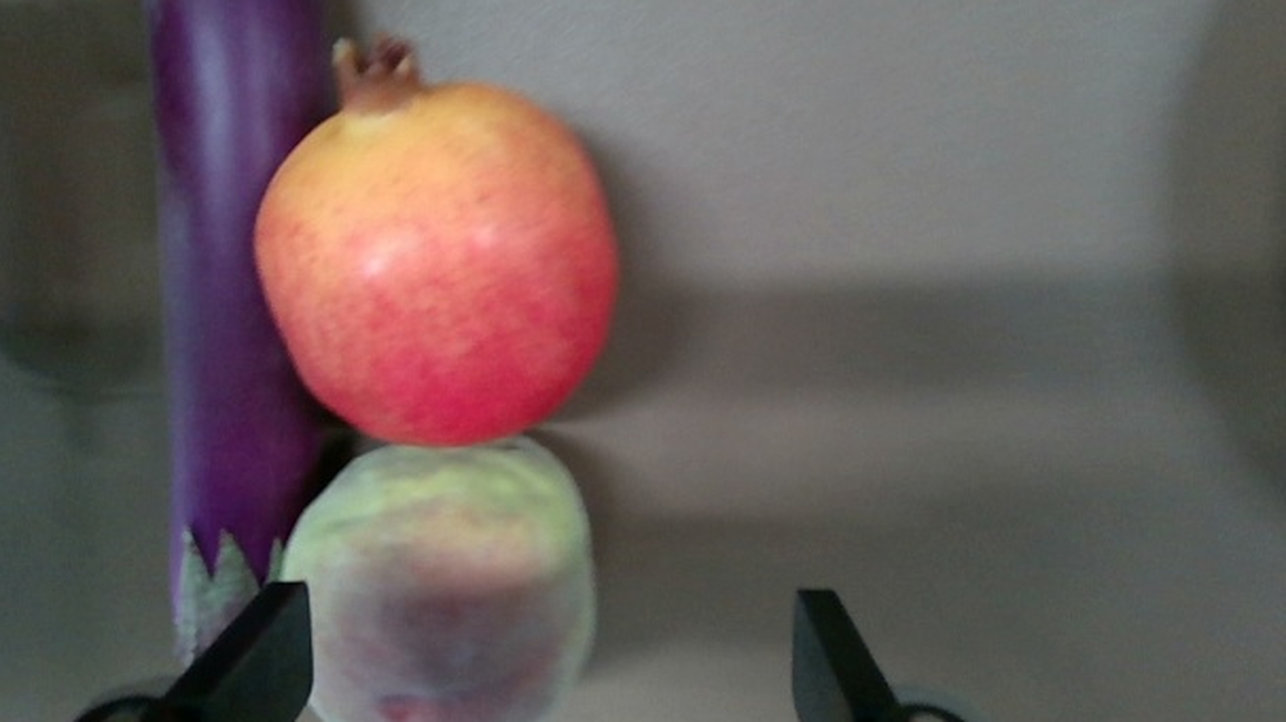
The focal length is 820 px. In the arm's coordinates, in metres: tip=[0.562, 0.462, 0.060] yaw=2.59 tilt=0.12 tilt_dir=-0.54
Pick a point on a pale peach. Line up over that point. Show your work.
Pale peach: pixel (441, 629)
Where the gripper would land: (580, 548)
Gap right in the image ~ -0.025 m
Gap up in the image ~ -0.009 m
Image right, in the arm's axes = (cos(yaw), sin(yaw)) = (cos(2.59), sin(2.59)) = (-0.852, 0.524)
Image up, in the arm's axes = (-sin(yaw), cos(yaw)) = (-0.524, -0.852)
Move = gap right * image right + gap up * image up = -0.025 * (-0.852, 0.524) + (-0.009) * (-0.524, -0.852) = (0.026, -0.005) m
New position = tip + move = (0.562, 0.462) + (0.026, -0.005) = (0.588, 0.457) m
Distance to move = sqrt(0.026**2 + (-0.005)**2) = 0.026 m
Lined up to begin with (within 0.02 m)? 0.026 >= 0.02, so no
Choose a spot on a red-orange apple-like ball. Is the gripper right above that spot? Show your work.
Red-orange apple-like ball: pixel (441, 261)
Where the gripper would land: (580, 548)
Gap right in the image ~ -0.019 m
Gap up in the image ~ 0.069 m
Image right, in the arm's axes = (cos(yaw), sin(yaw)) = (cos(2.59), sin(2.59)) = (-0.852, 0.524)
Image up, in the arm's axes = (-sin(yaw), cos(yaw)) = (-0.524, -0.852)
Move = gap right * image right + gap up * image up = -0.019 * (-0.852, 0.524) + 0.069 * (-0.524, -0.852) = (-0.020, -0.069) m
New position = tip + move = (0.562, 0.462) + (-0.020, -0.069) = (0.542, 0.393) m
Distance to move = sqrt((-0.020)**2 + (-0.069)**2) = 0.072 m
Lined up (within 0.02 m)? 0.072 >= 0.02, so no
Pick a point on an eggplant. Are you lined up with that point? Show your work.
Eggplant: pixel (227, 221)
Where the gripper would land: (580, 548)
Gap right in the image ~ -0.082 m
Gap up in the image ~ 0.076 m
Image right, in the arm's axes = (cos(yaw), sin(yaw)) = (cos(2.59), sin(2.59)) = (-0.852, 0.524)
Image up, in the arm's axes = (-sin(yaw), cos(yaw)) = (-0.524, -0.852)
Move = gap right * image right + gap up * image up = -0.082 * (-0.852, 0.524) + 0.076 * (-0.524, -0.852) = (0.030, -0.108) m
New position = tip + move = (0.562, 0.462) + (0.030, -0.108) = (0.592, 0.354) m
Distance to move = sqrt(0.030**2 + (-0.108)**2) = 0.112 m
Lined up (within 0.02 m)? 0.112 >= 0.02, so no
